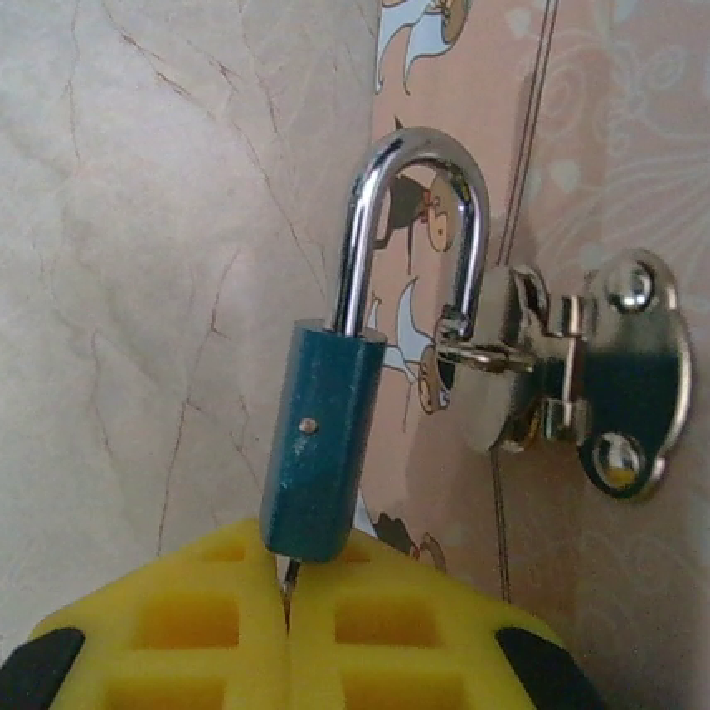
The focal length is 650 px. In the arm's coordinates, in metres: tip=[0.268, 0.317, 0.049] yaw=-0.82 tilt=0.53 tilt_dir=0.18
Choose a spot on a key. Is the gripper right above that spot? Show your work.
Key: at (291, 573)
Going straight down, the gripper lands at: (231, 489)
Gap right in the picture ≈ -0.004 m
Gap up in the picture ≈ 0.006 m, after correcting for the viewing angle (in raw pixels, the point is below the landing spot)
Picture right, in the arm's axes = (cos(yaw), sin(yaw)) = (cos(-0.82), sin(-0.82)) = (0.682, -0.731)
Picture up, in the arm's axes = (-sin(yaw), cos(yaw)) = (0.731, 0.682)
Move = gap right × picture right + gap up × picture up = -0.004 × (0.682, -0.731) + 0.006 × (0.731, 0.682) = (0.002, 0.007) m
New position = tip + move = (0.268, 0.317) + (0.002, 0.007) = (0.270, 0.324) m
Length of the move = √(0.002² + 0.007²) = 0.007 m
Lined up (within 0.02 m)? 0.007 < 0.02, so yes
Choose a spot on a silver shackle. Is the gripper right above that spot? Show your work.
Silver shackle: at (418, 155)
Going straight down, the gripper lands at: (231, 489)
Gap right in the picture ≈ 0.009 m
Gap up in the picture ≈ 0.053 m
Picture right, in the arm's axes = (cos(yaw), sin(yaw)) = (cos(-0.82), sin(-0.82)) = (0.682, -0.731)
Picture up, in the arm's axes = (-sin(yaw), cos(yaw)) = (0.731, 0.682)
Move = gap right × picture right + gap up × picture up = 0.009 × (0.682, -0.731) + 0.053 × (0.731, 0.682) = (0.045, 0.030) m
New position = tip + move = (0.268, 0.317) + (0.045, 0.030) = (0.313, 0.347) m
Length of the move = √(0.045² + 0.030²) = 0.054 m
Lined up (within 0.02 m)? 0.054 ≥ 0.02, so no
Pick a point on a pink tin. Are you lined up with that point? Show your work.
Pink tin: at (617, 115)
Going straight down, the gripper lands at: (231, 489)
Gap right in the picture ≈ 0.023 m
Gap up in the picture ≈ 0.054 m
Picture right, in the arm's axes = (cos(yaw), sin(yaw)) = (cos(-0.82), sin(-0.82)) = (0.682, -0.731)
Picture up, in the arm's axes = (-sin(yaw), cos(yaw)) = (0.731, 0.682)
Move = gap right × picture right + gap up × picture up = 0.023 × (0.682, -0.731) + 0.054 × (0.731, 0.682) = (0.055, 0.020) m
New position = tip + move = (0.268, 0.317) + (0.055, 0.020) = (0.323, 0.337) m
Length of the move = √(0.055² + 0.020²) = 0.059 m
Lined up (within 0.02 m)? 0.059 ≥ 0.02, so no
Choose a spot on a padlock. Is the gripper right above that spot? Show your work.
Padlock: at (322, 445)
Going straight down, the gripper lands at: (231, 489)
Gap right in the picture ≈ -0.003 m
Gap up in the picture ≈ 0.022 m
Picture right, in the arm's axes = (cos(yaw), sin(yaw)) = (cos(-0.82), sin(-0.82)) = (0.682, -0.731)
Picture up, in the arm's axes = (-sin(yaw), cos(yaw)) = (0.731, 0.682)
Move = gap right × picture right + gap up × picture up = -0.003 × (0.682, -0.731) + 0.022 × (0.731, 0.682) = (0.014, 0.017) m
New position = tip + move = (0.268, 0.317) + (0.014, 0.017) = (0.282, 0.334) m
Length of the move = √(0.014² + 0.017²) = 0.022 m
Lined up (within 0.02 m)? 0.022 ≥ 0.02, so no
